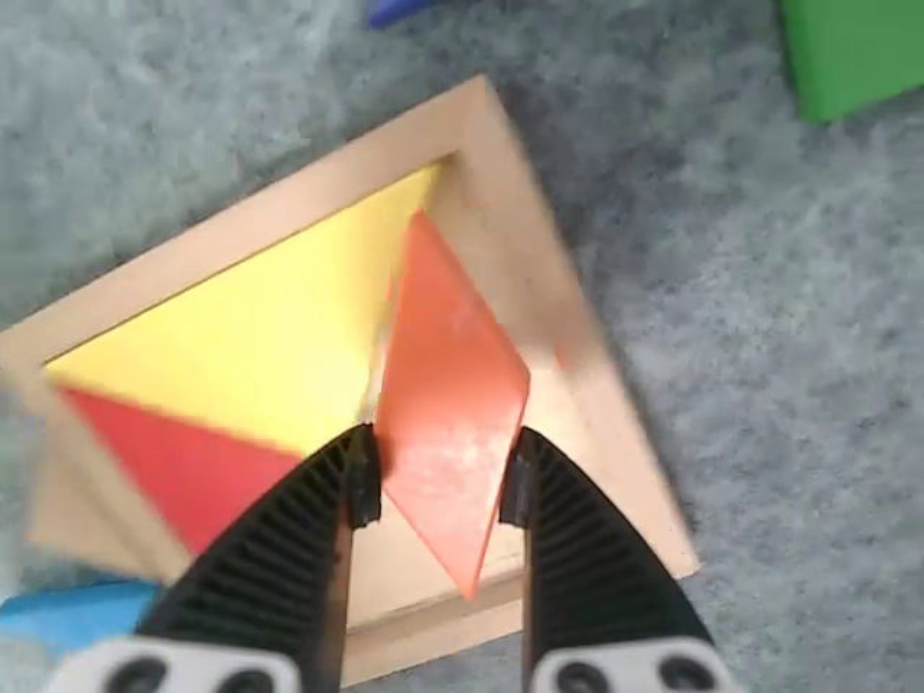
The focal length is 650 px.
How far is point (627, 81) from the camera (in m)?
0.127
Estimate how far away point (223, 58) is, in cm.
14.2
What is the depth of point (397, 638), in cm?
18.1
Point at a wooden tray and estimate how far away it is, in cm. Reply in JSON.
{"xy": [578, 332], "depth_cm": 14.5}
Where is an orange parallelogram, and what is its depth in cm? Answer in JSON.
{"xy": [451, 391], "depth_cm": 11.8}
